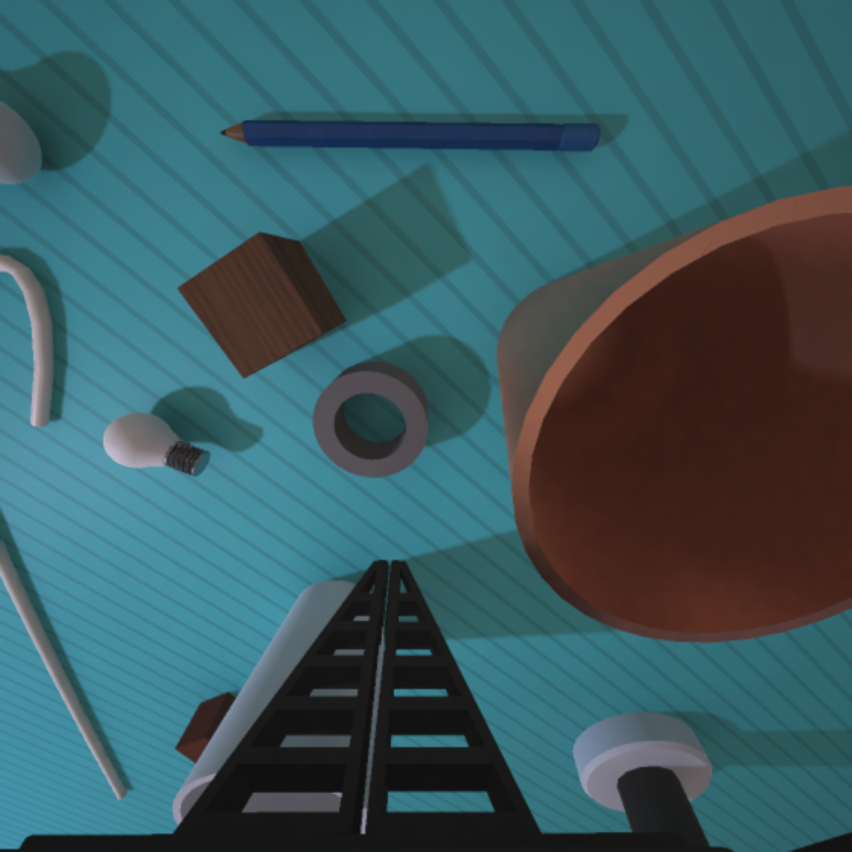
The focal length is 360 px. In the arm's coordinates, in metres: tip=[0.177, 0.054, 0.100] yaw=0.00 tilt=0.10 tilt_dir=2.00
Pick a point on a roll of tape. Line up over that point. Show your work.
Roll of tape: pixel (359, 448)
Where the gripper would land: (404, 483)
Gap right in the image ≈ -0.020 m
Gap up in the image ≈ 0.026 m
Image right, in the arm's axes = (cos(yaw), sin(yaw)) = (cos(0.00), sin(0.00)) = (1.000, 0.000)
Image up, in the arm's axes = (-sin(yaw), cos(yaw)) = (0.000, 1.000)
Move = gap right · image right + gap up · image up = -0.020 · (1.000, 0.000) + 0.026 · (0.000, 1.000) = (-0.020, 0.026) m
Target = tip + move = (0.177, 0.054) + (-0.020, 0.026) = (0.157, 0.080) m
Distance to move = √((-0.020)² + 0.026²) = 0.033 m
Lined up to begin with (within 0.02 m)? 0.033 ≥ 0.02, so no
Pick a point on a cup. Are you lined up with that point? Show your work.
Cup: pixel (693, 428)
Where the gripper would land: (404, 483)
Gap right in the image ≈ 0.101 m
Gap up in the image ≈ 0.057 m
Image right, in the arm's axes = (cos(yaw), sin(yaw)) = (cos(0.00), sin(0.00)) = (1.000, 0.000)
Image up, in the arm's axes = (-sin(yaw), cos(yaw)) = (0.000, 1.000)
Move = gap right · image right + gap up · image up = 0.101 · (1.000, 0.000) + 0.057 · (0.000, 1.000) = (0.101, 0.057) m
Target = tip + move = (0.177, 0.054) + (0.101, 0.057) = (0.278, 0.111) m
Distance to move = √(0.101² + 0.057²) = 0.116 m
Lined up (within 0.02 m)? 0.116 ≥ 0.02, so no
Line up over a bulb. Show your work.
Bulb: pixel (151, 445)
Where the gripper would land: (404, 483)
Gap right in the image ≈ -0.113 m
Gap up in the image ≈ 0.030 m
Image right, in the arm's axes = (cos(yaw), sin(yaw)) = (cos(0.00), sin(0.00)) = (1.000, 0.000)
Image up, in the arm's axes = (-sin(yaw), cos(yaw)) = (0.000, 1.000)
Move = gap right · image right + gap up · image up = -0.113 · (1.000, 0.000) + 0.030 · (0.000, 1.000) = (-0.113, 0.030) m
Target = tip + move = (0.177, 0.054) + (-0.113, 0.030) = (0.064, 0.084) m
Distance to move = √((-0.113)² + 0.030²) = 0.117 m
Lined up to begin with (within 0.02 m)? 0.117 ≥ 0.02, so no
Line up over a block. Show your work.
Block: pixel (262, 302)
Where the gripper would land: (404, 483)
Gap right in the image ≈ -0.044 m
Gap up in the image ≈ 0.093 m
Image right, in the arm's axes = (cos(yaw), sin(yaw)) = (cos(0.00), sin(0.00)) = (1.000, 0.000)
Image up, in the arm's axes = (-sin(yaw), cos(yaw)) = (0.000, 1.000)
Move = gap right · image right + gap up · image up = -0.044 · (1.000, 0.000) + 0.093 · (0.000, 1.000) = (-0.044, 0.093) m
Target = tip + move = (0.177, 0.054) + (-0.044, 0.093) = (0.133, 0.147) m
Distance to move = √((-0.044)² + 0.093²) = 0.103 m
Lined up to begin with (within 0.02 m)? 0.103 ≥ 0.02, so no
